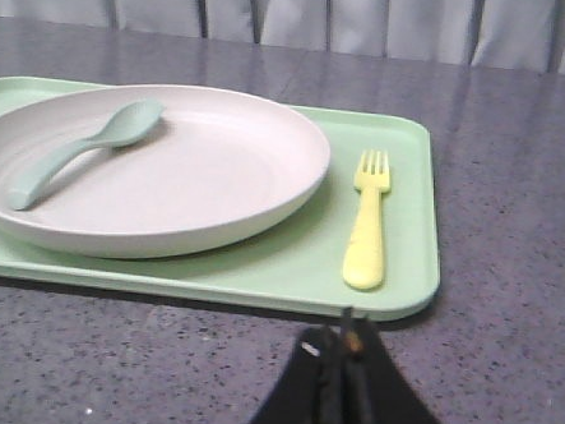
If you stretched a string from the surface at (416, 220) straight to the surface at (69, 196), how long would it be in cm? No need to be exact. Between the surface at (416, 220) and the surface at (69, 196), the distance is 21 centimetres.
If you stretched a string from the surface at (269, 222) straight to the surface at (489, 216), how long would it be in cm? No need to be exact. Between the surface at (269, 222) and the surface at (489, 216), the distance is 15 centimetres.
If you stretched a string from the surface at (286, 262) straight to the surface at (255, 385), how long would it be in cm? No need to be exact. Between the surface at (286, 262) and the surface at (255, 385), the distance is 9 centimetres.
